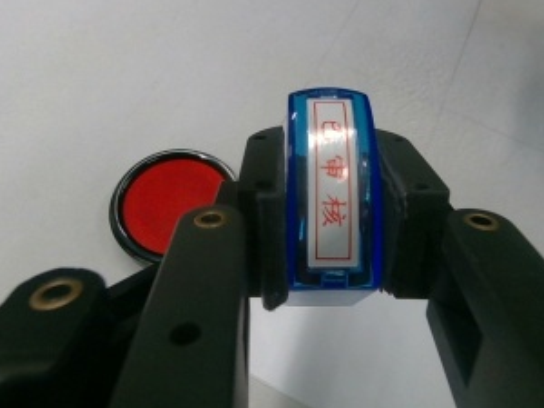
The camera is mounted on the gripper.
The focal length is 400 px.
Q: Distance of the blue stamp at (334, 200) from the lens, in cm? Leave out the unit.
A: 9.5
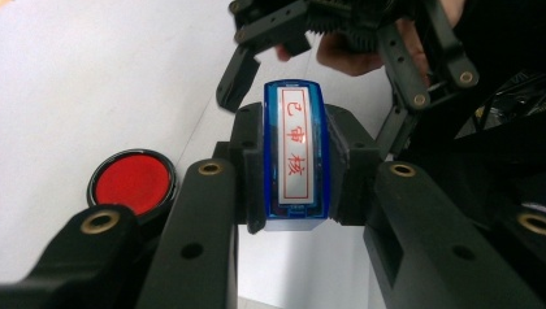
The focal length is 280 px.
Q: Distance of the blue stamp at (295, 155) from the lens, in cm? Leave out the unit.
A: 10.1
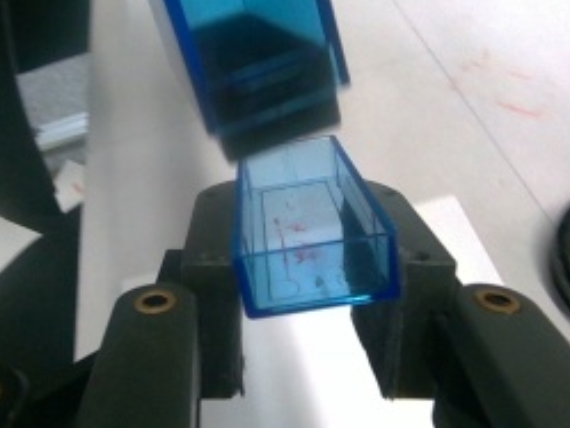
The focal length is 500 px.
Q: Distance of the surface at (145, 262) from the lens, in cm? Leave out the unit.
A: 22.1
